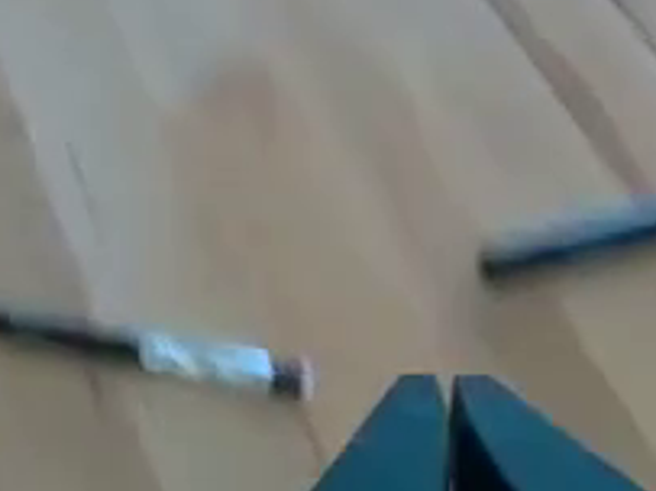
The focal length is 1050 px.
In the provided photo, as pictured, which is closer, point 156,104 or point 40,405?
point 40,405

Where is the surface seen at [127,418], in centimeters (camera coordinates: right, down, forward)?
(-6.0, 5.2, 32.0)

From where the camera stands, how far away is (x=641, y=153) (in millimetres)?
364

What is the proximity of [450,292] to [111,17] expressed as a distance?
6.86 inches

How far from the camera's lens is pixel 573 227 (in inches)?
13.75

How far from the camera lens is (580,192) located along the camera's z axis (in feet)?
1.170

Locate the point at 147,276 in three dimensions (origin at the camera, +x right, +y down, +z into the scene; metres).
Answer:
(-0.059, 0.010, 0.346)

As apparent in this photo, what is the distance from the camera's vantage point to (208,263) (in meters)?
0.347

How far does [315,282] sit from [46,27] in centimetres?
15.4

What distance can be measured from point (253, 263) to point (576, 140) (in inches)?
4.79

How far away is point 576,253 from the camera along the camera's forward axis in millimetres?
342

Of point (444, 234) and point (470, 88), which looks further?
point (470, 88)

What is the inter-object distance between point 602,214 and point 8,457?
204 millimetres

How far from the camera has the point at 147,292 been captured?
1.123 feet

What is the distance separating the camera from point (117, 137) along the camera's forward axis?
0.377 meters

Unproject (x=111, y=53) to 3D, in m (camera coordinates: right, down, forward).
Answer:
(-0.081, -0.072, 0.398)

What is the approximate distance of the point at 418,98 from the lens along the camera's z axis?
381 mm

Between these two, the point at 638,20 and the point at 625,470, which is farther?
the point at 638,20

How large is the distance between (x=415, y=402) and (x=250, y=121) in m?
0.290

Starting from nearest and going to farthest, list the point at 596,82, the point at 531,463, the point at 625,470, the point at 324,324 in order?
the point at 531,463 < the point at 625,470 < the point at 324,324 < the point at 596,82

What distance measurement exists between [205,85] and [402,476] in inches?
12.64

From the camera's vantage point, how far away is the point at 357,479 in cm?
7.9

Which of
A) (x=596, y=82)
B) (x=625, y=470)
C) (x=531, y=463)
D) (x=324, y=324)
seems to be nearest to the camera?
(x=531, y=463)
